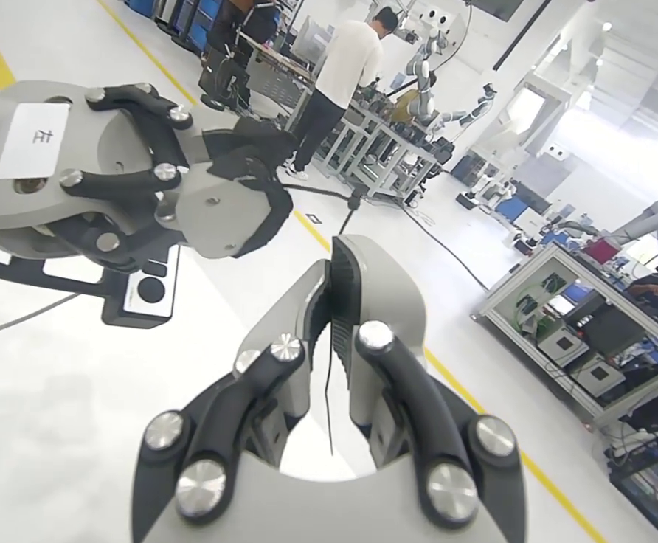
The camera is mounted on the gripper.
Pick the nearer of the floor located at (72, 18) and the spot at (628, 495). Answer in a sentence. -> Between the spot at (628, 495) and the floor located at (72, 18), the nearer to the camera turns out to be the spot at (628, 495).
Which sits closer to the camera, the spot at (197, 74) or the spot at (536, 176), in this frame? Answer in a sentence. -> Of the spot at (197, 74) and the spot at (536, 176), the camera is closer to the spot at (197, 74).
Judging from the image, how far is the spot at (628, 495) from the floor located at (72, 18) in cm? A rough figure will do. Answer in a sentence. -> Measured point to point, the spot at (628, 495) and the floor located at (72, 18) are 565 cm apart.
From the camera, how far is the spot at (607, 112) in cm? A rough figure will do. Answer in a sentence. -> The distance from the camera to the spot at (607, 112) comes out to 507 cm.
